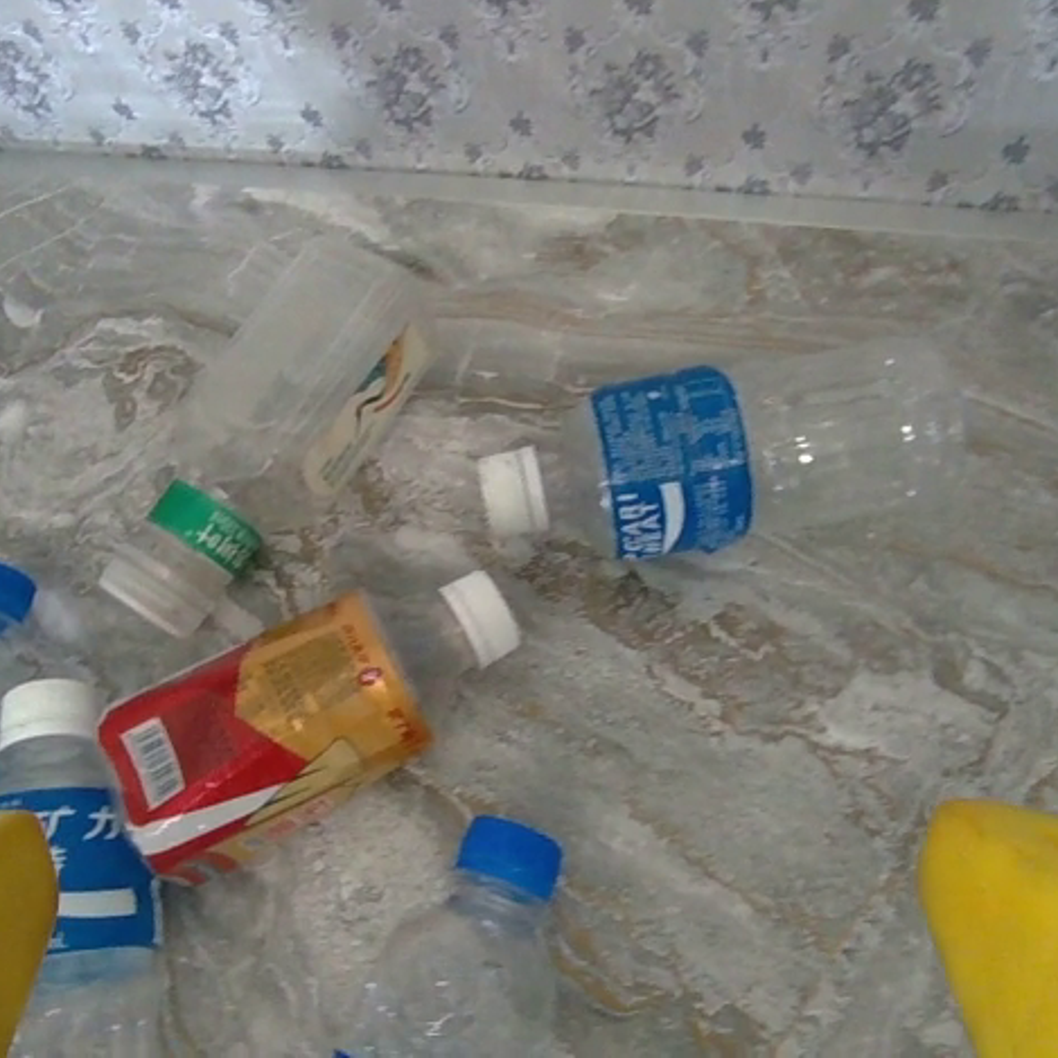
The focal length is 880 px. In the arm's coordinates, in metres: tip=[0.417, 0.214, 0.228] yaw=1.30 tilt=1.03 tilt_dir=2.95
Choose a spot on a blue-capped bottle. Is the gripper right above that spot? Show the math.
Blue-capped bottle: pixel (488, 923)
Spot straight below the gripper: (580, 1003)
Gap right in the picture ~ -0.023 m
Gap up in the picture ~ 0.018 m
Picture right, in the arm's axes = (cos(yaw), sin(yaw)) = (cos(1.30), sin(1.30)) = (0.267, 0.964)
Picture up, in the arm's axes = (-sin(yaw), cos(yaw)) = (-0.964, 0.267)
Move = gap right * picture right + gap up * picture up = -0.023 * (0.267, 0.964) + 0.018 * (-0.964, 0.267) = (-0.023, -0.017) m
Target = tip + move = (0.417, 0.214) + (-0.023, -0.017) = (0.394, 0.197) m
Length of the move = sqrt((-0.023)**2 + (-0.017)**2) = 0.029 m
Lined up (within 0.02 m)? 0.029 >= 0.02, so no
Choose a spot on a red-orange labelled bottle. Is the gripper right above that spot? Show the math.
Red-orange labelled bottle: pixel (262, 732)
Spot straight below the gripper: (580, 1003)
Gap right in the picture ~ -0.084 m
Gap up in the picture ~ 0.068 m
Picture right, in the arm's axes = (cos(yaw), sin(yaw)) = (cos(1.30), sin(1.30)) = (0.267, 0.964)
Picture up, in the arm's axes = (-sin(yaw), cos(yaw)) = (-0.964, 0.267)
Move = gap right * picture right + gap up * picture up = -0.084 * (0.267, 0.964) + 0.068 * (-0.964, 0.267) = (-0.088, -0.063) m
Target = tip + move = (0.417, 0.214) + (-0.088, -0.063) = (0.329, 0.151) m
Length of the move = sqrt((-0.088)**2 + (-0.063)**2) = 0.108 m
Lined up (within 0.02 m)? 0.108 >= 0.02, so no
